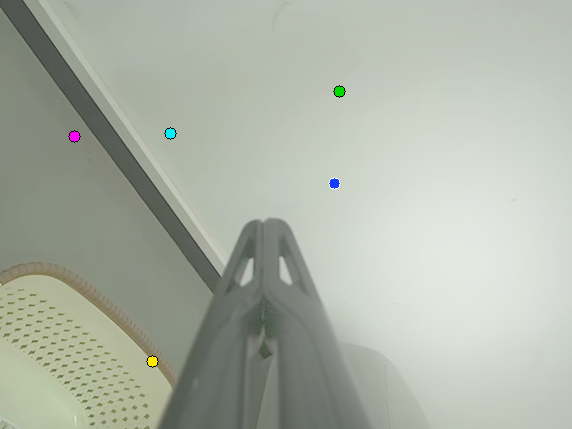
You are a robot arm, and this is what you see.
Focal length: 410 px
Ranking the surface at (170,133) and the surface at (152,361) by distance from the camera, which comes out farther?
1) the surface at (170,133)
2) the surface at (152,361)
1

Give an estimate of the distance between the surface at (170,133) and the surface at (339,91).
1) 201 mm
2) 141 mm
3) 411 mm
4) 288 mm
4

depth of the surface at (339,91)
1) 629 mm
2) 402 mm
1

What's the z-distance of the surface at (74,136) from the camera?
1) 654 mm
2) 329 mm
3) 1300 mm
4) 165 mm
1

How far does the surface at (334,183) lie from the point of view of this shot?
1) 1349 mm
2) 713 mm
2

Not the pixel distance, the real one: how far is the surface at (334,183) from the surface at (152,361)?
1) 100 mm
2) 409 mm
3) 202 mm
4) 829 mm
2

